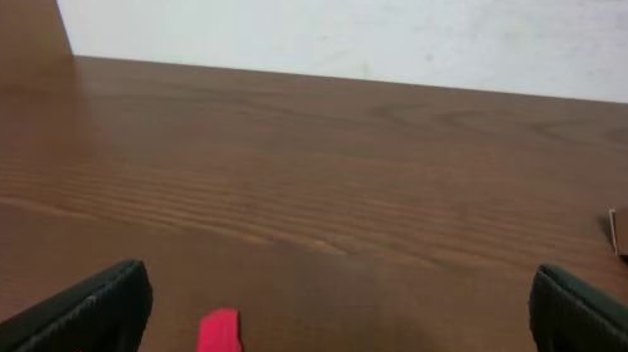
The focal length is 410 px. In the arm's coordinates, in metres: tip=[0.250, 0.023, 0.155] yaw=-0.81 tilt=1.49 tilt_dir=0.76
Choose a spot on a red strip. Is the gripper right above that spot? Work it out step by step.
Red strip: at (220, 346)
Spot straight below the gripper: below the picture
Error right in the picture ≈ -0.066 m
Error up in the picture ≈ 0.083 m
Picture right, in the arm's axes = (cos(yaw), sin(yaw)) = (cos(-0.81), sin(-0.81)) = (0.689, -0.724)
Picture up, in the arm's axes = (-sin(yaw), cos(yaw)) = (0.724, 0.689)
Move = error right × picture right + error up × picture up = -0.066 × (0.689, -0.724) + 0.083 × (0.724, 0.689) = (0.015, 0.105) m
Goal = tip + move = (0.250, 0.023) + (0.015, 0.105) = (0.265, 0.128) m
Distance to move = √(0.015² + 0.105²) = 0.106 m
Lined up (within 0.02 m)? 0.106 ≥ 0.02, so no
